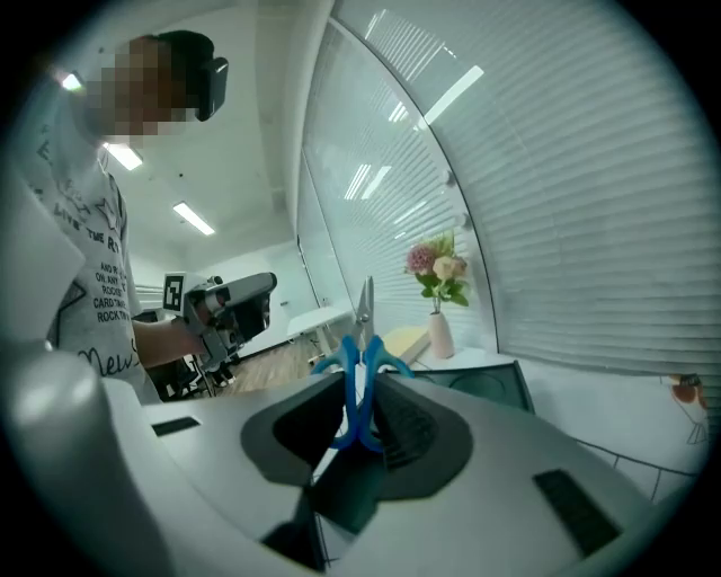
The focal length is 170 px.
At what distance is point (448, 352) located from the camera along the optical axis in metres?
0.418

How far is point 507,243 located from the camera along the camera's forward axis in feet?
0.920

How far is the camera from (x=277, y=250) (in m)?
4.148

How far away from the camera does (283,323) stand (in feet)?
12.974

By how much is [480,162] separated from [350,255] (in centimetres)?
89.3

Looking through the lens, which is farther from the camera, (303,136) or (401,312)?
(303,136)

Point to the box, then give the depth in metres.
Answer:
(496, 387), 0.191 metres

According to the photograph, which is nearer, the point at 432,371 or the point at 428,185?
the point at 432,371

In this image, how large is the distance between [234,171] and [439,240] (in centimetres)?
377.0

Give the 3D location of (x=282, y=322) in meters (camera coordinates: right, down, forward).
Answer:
(-1.974, 0.818, 3.946)

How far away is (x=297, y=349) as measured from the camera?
10.517 feet

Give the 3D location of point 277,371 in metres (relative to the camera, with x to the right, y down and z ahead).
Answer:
(-1.344, 1.301, 2.404)

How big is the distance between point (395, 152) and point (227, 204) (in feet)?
14.442

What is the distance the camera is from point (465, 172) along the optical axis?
0.982 ft

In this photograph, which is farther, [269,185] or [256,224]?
[256,224]

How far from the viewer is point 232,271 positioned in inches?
145.37

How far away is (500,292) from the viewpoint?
32.7 centimetres

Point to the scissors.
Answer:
(363, 360)

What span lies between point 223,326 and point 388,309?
727 mm
